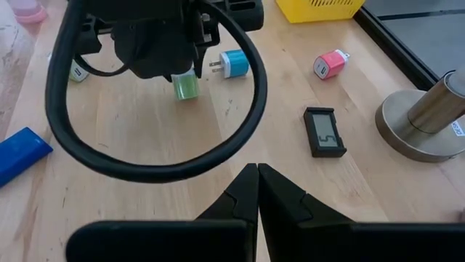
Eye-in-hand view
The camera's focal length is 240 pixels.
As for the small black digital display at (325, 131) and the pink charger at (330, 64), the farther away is the pink charger.
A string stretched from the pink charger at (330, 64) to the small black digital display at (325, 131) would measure 10.6 centimeters.
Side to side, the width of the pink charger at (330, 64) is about 3.4 centimeters.
